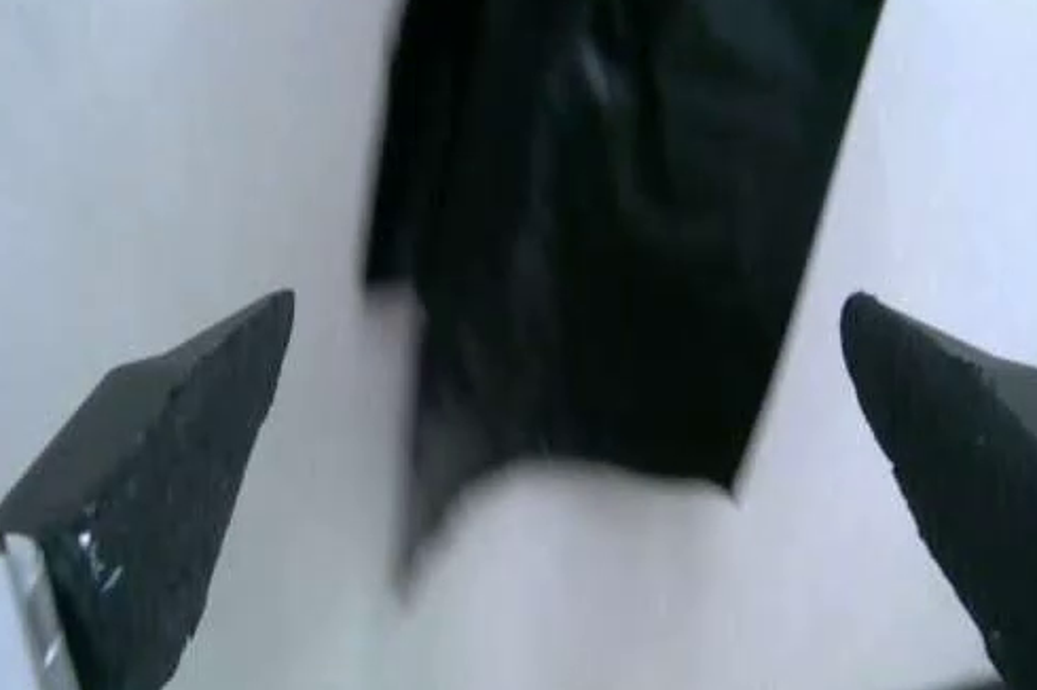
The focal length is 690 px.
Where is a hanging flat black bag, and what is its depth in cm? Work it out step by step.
Pixel: (646, 164)
Endpoints: (384, 130), (820, 217)
Size in the image = sqrt((820 - 384)^2 + (217 - 130)^2) = 445 px
Real size ≈ 27.0 cm
Depth = focal length * real size / size in the image = 690 * 27.0 / 445 = 41.9 cm
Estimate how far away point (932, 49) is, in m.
0.50
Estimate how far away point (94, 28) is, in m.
0.33
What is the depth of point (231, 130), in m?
0.36
